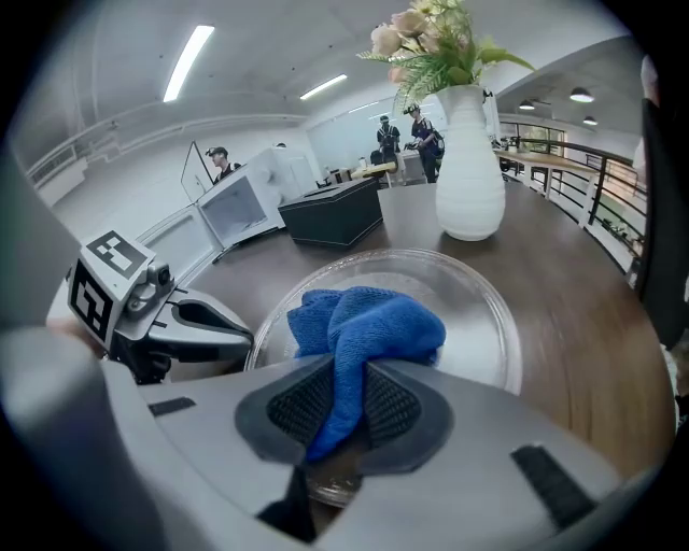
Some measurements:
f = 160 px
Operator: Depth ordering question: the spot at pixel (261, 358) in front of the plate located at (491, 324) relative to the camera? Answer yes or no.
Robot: No.
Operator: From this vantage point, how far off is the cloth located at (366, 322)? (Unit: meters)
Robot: About 0.102 m.
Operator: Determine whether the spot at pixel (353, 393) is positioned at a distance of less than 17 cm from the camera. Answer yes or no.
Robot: Yes.
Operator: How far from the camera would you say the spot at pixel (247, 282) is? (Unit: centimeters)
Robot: About 31.9 cm.
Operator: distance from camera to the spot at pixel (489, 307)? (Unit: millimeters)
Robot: About 116 mm.
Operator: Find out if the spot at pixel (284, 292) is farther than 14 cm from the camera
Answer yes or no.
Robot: Yes.
